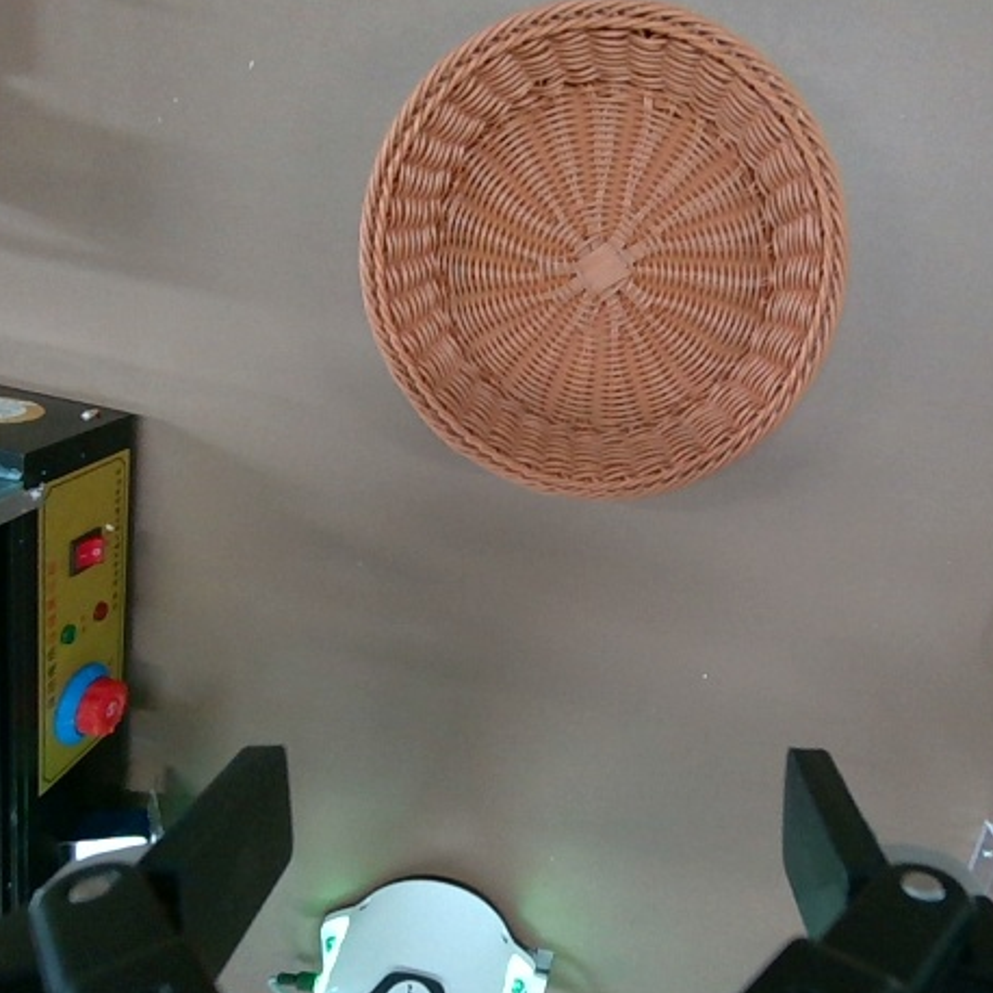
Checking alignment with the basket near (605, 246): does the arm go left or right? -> right
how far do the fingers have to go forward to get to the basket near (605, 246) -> approximately 409 millimetres
